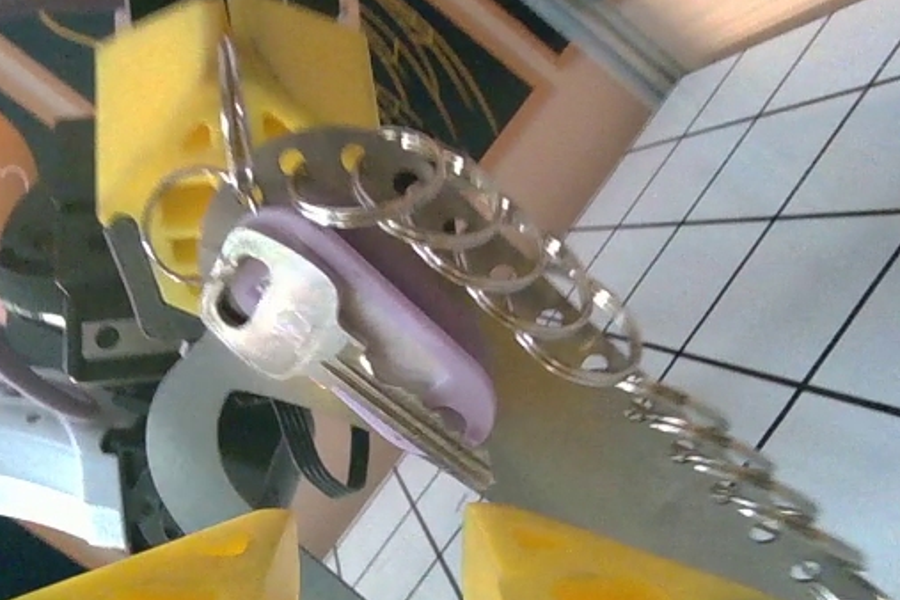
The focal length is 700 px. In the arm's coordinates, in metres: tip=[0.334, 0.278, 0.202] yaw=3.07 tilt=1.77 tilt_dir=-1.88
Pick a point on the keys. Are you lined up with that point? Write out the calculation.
Keys: at (332, 338)
Where the gripper would land if lowered vertically: below the picture
Gap right in the picture ≈ 0.014 m
Gap up in the picture ≈ 0.018 m
Picture right, in the arm's axes = (cos(yaw), sin(yaw)) = (cos(3.07), sin(3.07)) = (-0.997, 0.072)
Picture up, in the arm's axes = (-sin(yaw), cos(yaw)) = (-0.072, -0.997)
Move = gap right × picture right + gap up × picture up = 0.014 × (-0.997, 0.072) + 0.018 × (-0.072, -0.997) = (-0.015, -0.017) m
Goal = tip + move = (0.334, 0.278) + (-0.015, -0.017) = (0.319, 0.261) m
Length of the move = √((-0.015)² + (-0.017)²) = 0.023 m
Lined up (within 0.02 m)? 0.023 ≥ 0.02, so no
